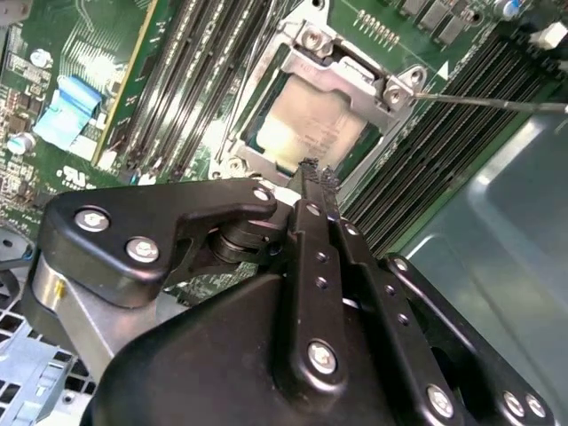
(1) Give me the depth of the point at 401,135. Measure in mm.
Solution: About 176mm.
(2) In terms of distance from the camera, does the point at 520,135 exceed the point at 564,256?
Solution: Yes.
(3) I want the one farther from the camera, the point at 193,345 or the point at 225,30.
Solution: The point at 225,30.
